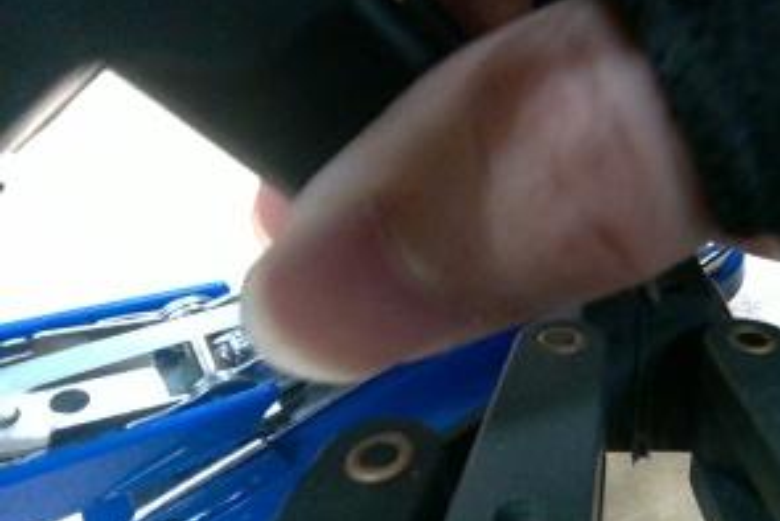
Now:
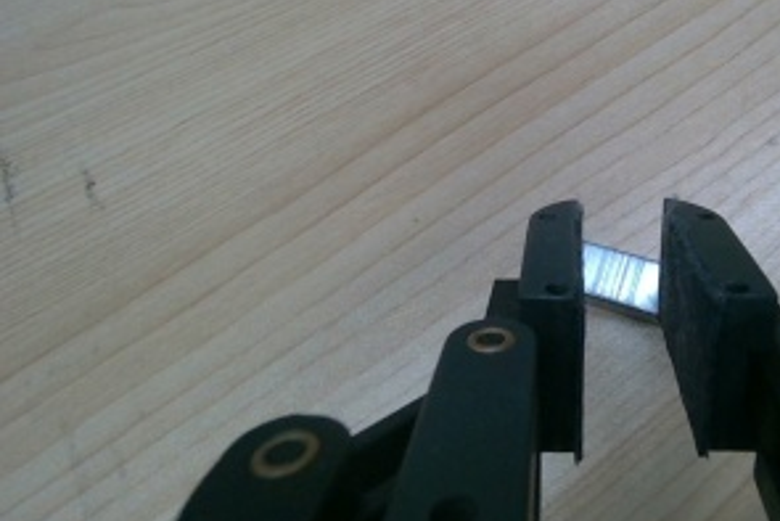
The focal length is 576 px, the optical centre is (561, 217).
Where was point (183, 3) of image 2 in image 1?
out of view
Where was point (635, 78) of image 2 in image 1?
out of view
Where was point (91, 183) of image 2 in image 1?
out of view
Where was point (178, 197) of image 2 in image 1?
out of view
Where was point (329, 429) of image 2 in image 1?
on the gripper
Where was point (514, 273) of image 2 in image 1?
out of view
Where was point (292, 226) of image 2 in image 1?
out of view
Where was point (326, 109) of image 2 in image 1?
out of view
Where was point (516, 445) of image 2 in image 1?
on the gripper
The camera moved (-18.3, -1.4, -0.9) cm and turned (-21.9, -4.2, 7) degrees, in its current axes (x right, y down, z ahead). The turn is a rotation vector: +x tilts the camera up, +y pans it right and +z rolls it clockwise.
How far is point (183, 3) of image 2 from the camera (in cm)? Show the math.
Same point in image 1: out of view, so can't triangulate
Depth by eye ≈ 18.8 cm
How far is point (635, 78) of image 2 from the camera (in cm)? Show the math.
Same point in image 1: out of view, so can't triangulate
Depth by eye ≈ 16.3 cm
